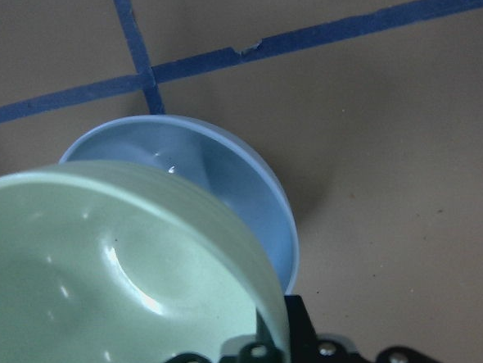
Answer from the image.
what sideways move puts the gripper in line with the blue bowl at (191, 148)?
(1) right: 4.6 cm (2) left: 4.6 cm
(2) left: 4.6 cm
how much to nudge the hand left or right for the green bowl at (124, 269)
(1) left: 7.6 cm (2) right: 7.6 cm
(1) left: 7.6 cm
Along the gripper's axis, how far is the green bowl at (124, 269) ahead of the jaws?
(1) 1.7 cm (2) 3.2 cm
(2) 3.2 cm
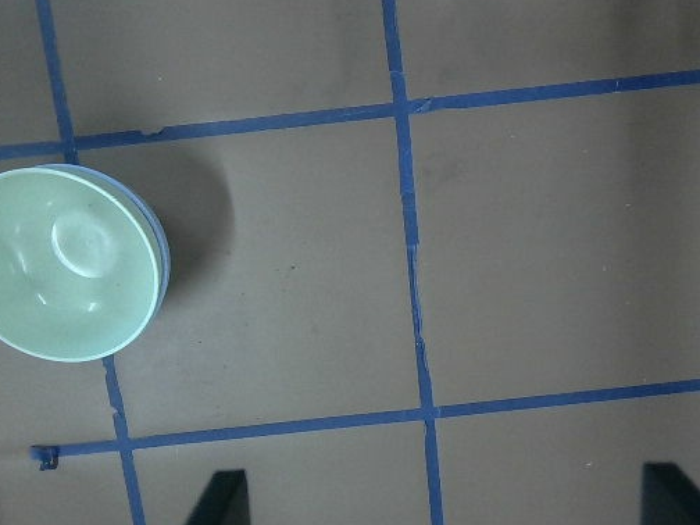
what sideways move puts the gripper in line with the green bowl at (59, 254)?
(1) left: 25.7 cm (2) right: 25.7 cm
(1) left: 25.7 cm
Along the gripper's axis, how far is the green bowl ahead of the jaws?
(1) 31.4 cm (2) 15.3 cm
(1) 31.4 cm
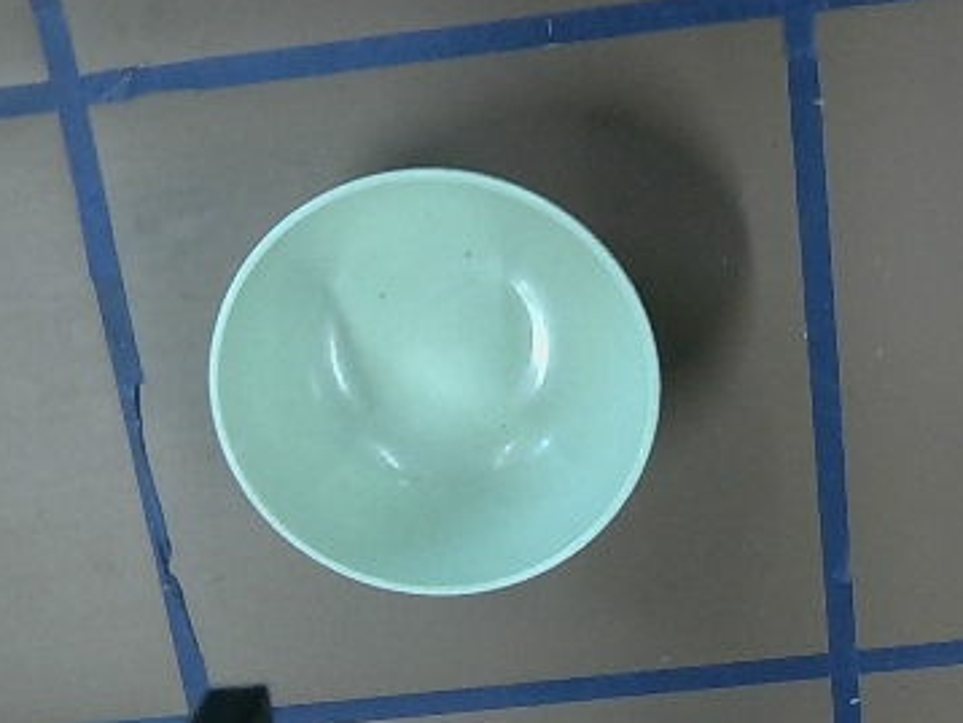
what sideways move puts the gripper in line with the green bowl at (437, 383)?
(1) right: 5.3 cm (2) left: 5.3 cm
(2) left: 5.3 cm
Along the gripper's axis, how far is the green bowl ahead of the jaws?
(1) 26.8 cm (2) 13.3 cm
(1) 26.8 cm
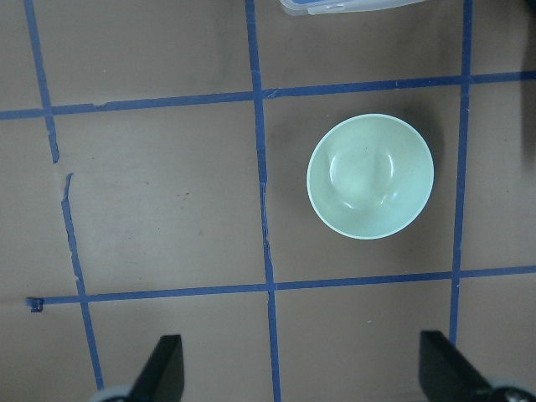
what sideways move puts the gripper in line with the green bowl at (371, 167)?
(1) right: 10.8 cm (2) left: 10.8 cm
(1) right: 10.8 cm
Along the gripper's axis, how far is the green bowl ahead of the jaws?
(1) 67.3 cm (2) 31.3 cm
(2) 31.3 cm
